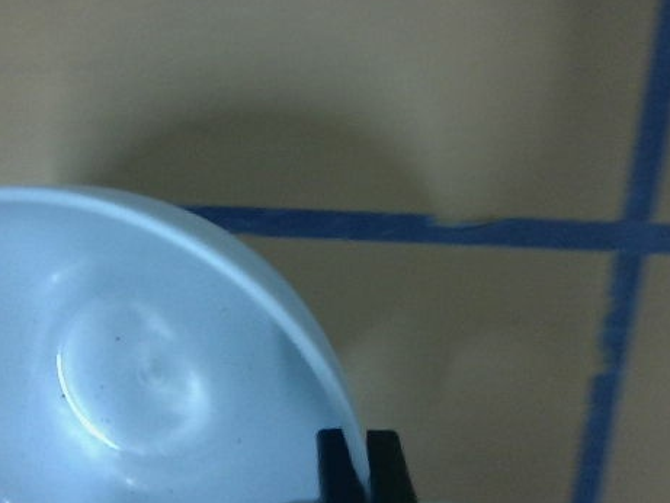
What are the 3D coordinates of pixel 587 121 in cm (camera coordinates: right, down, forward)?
(8.3, -4.3, 22.4)

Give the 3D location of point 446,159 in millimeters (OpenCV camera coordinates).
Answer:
(38, -31, 227)

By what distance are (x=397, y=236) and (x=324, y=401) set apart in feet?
0.224

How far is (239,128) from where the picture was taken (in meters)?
0.229

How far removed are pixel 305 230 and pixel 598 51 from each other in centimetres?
11.2

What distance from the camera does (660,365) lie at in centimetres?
23.8

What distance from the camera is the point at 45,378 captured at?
209 millimetres

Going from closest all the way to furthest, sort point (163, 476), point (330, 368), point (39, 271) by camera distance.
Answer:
point (330, 368) < point (39, 271) < point (163, 476)

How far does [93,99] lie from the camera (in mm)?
229

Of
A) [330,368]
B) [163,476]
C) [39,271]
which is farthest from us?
[163,476]

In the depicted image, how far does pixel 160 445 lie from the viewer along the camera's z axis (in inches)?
8.43

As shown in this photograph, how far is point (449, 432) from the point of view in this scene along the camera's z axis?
0.810 feet

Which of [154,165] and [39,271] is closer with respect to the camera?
[39,271]

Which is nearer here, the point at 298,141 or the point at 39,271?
the point at 39,271

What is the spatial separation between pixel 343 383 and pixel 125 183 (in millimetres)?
118

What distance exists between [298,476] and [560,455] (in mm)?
105

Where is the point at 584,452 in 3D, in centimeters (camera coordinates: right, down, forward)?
(8.9, 7.2, 24.6)

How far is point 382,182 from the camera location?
0.753 ft

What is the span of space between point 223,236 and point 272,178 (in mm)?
58

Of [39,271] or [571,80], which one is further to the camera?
[571,80]

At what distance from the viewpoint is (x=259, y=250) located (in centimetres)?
23.5

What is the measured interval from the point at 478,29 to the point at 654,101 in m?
0.062

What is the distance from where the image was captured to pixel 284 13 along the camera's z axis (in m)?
0.221
